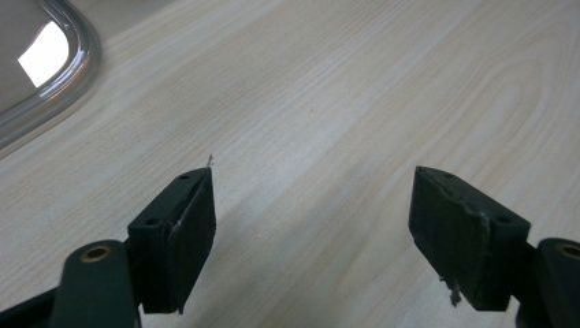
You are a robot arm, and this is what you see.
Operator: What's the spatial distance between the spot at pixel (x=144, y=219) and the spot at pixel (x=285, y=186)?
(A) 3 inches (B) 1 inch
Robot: A
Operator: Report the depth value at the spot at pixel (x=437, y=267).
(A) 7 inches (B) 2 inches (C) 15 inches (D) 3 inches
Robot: D
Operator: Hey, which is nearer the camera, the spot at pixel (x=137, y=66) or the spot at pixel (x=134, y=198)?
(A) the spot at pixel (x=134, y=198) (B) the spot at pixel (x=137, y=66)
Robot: A
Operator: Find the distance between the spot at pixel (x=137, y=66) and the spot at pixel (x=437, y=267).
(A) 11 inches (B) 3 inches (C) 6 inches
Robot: C
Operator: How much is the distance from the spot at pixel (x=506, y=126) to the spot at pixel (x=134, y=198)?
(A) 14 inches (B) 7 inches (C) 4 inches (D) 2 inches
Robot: B
